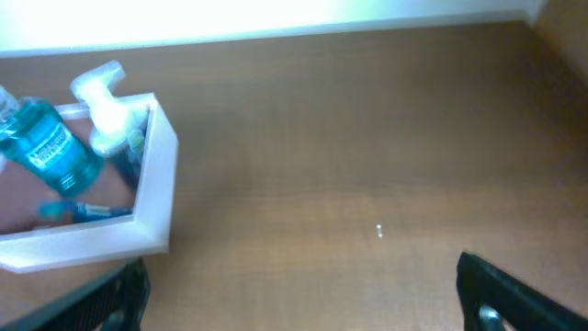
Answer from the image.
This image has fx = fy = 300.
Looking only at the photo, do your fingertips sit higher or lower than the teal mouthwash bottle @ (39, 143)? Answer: Lower
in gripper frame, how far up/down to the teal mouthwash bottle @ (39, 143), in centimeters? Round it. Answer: down by 6
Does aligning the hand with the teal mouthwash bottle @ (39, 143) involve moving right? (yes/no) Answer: No
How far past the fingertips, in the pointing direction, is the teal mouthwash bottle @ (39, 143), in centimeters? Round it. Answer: 27
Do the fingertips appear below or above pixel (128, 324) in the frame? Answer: Above
